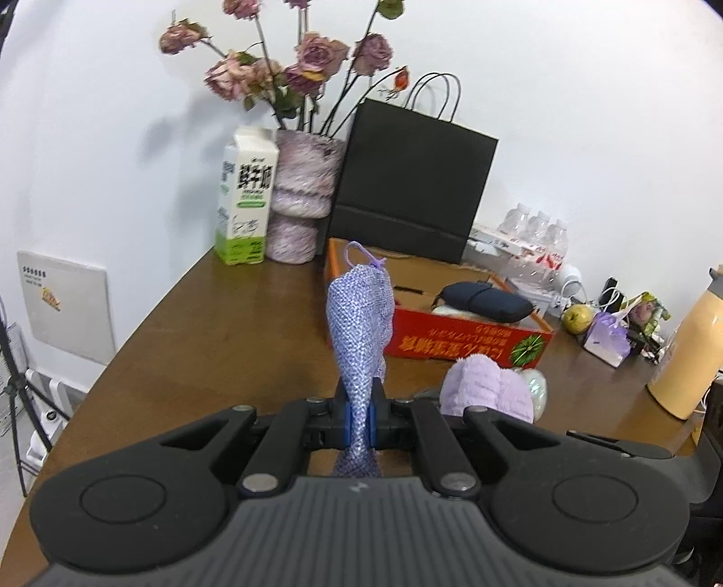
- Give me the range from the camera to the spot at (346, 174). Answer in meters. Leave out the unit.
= 0.552
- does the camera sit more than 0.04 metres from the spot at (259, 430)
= yes
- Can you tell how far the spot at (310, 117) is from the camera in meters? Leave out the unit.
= 0.486
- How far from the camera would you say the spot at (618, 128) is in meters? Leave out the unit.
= 0.594
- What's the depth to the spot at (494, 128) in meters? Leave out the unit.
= 0.615
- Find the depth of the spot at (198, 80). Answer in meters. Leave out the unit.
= 0.534
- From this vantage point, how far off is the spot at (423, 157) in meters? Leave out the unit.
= 0.542
